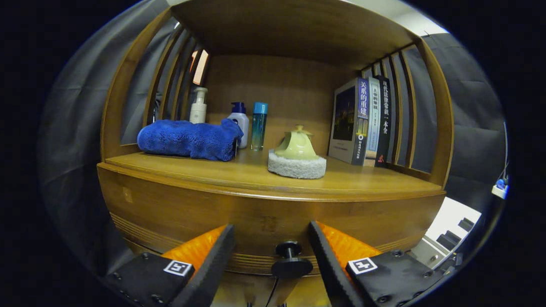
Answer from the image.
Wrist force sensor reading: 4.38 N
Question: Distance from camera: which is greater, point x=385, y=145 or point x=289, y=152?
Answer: point x=385, y=145

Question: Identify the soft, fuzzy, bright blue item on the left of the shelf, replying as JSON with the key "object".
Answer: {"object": "towel"}

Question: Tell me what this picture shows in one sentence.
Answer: A gripper with two orange-lined fingers faces a wooden cabinet whose open shelf holds a blue towel, several bottles, a pale yellow-green object on a fuzzy white base, and some upright books.

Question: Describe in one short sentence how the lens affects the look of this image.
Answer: The wide fisheye lens bends straight edges into curves and leaves the corners dark.

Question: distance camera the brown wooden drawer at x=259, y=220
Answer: 0.144 meters

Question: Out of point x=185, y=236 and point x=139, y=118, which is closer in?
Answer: point x=185, y=236

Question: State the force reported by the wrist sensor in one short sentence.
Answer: The wrist sensor reports a force of 4.38 N.

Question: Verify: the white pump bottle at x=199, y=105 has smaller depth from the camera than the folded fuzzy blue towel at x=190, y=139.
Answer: no

